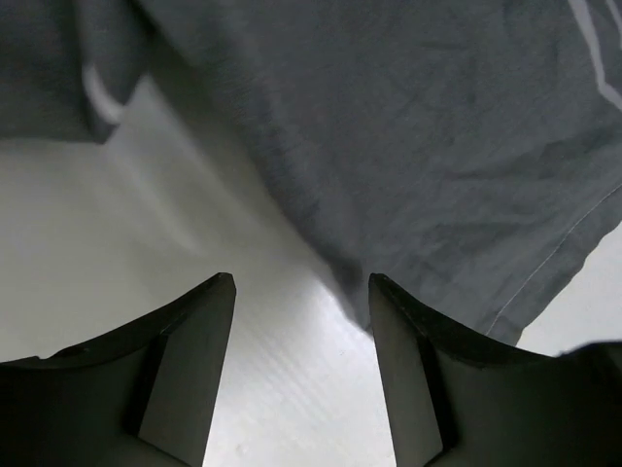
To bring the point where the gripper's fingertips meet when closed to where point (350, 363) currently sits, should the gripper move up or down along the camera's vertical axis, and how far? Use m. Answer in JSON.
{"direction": "down", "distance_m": 0.040}

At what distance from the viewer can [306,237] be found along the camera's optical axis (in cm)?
16.0

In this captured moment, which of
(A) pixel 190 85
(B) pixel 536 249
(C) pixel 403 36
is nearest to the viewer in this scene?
(A) pixel 190 85

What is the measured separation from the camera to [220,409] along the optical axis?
158mm

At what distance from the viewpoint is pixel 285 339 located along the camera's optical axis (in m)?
0.164

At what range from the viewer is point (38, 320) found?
0.136 metres

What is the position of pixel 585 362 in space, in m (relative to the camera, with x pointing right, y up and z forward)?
(0.026, -0.012, 0.035)

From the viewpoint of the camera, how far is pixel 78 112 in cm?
13.2

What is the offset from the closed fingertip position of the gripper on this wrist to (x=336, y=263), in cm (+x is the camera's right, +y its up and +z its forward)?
(1.6, 0.6, 1.6)

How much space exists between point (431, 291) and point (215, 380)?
106 millimetres

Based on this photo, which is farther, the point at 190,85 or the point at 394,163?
the point at 394,163

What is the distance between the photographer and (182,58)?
0.141 m

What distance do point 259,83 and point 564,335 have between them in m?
0.199

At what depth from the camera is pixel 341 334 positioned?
0.170 metres

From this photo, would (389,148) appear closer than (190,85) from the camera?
No

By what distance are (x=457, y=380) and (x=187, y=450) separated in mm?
73

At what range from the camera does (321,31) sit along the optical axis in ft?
0.498

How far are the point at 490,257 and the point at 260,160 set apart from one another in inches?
4.69

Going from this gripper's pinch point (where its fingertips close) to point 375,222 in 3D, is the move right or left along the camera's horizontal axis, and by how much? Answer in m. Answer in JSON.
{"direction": "right", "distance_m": 0.034}

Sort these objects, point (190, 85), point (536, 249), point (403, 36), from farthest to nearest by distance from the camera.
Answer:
point (536, 249) → point (403, 36) → point (190, 85)

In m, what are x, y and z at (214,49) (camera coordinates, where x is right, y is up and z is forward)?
(-0.036, 0.069, 0.137)

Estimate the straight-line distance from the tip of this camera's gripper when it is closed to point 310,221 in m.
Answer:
0.026

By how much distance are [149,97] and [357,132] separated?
0.273ft

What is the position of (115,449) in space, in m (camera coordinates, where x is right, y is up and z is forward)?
(-0.035, -0.037, 0.067)

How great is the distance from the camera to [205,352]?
0.367ft

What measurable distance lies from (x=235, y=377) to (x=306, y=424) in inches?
1.54
